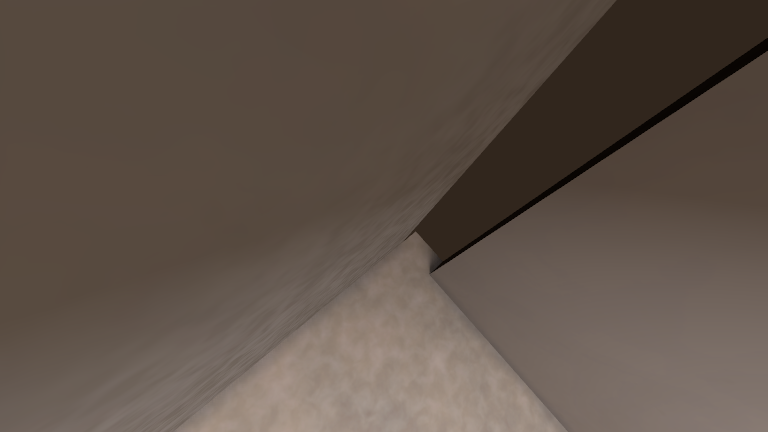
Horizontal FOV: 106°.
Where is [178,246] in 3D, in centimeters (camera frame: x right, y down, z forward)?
(-8.8, 1.3, 12.4)

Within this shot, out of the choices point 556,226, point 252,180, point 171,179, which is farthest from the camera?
point 556,226

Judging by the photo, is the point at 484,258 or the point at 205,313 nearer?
the point at 205,313

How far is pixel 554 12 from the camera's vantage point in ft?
0.743

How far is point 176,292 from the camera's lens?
0.155 m

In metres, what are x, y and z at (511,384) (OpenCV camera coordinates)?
(0.417, 0.551, 0.944)

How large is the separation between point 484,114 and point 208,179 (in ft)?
1.030

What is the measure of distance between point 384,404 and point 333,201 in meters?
0.821

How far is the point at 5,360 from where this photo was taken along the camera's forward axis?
0.105 m

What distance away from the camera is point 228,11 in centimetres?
6.6

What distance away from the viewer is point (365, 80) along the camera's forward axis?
4.88 inches

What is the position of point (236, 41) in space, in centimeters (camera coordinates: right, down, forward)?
(-3.7, -4.4, 7.3)

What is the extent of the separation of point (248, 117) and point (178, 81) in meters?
0.025

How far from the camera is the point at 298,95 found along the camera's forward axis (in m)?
0.103

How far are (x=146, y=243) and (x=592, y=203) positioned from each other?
1.953ft

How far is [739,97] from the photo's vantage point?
323mm

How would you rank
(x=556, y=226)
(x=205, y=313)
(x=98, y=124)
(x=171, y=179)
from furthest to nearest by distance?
(x=556, y=226) → (x=205, y=313) → (x=171, y=179) → (x=98, y=124)

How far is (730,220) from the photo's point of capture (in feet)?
1.253

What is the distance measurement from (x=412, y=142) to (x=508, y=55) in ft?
0.337

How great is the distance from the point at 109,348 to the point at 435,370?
908 millimetres

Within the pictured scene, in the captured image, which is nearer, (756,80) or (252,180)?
(252,180)

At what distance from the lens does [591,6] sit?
0.291m

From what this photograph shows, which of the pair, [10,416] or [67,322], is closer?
[67,322]
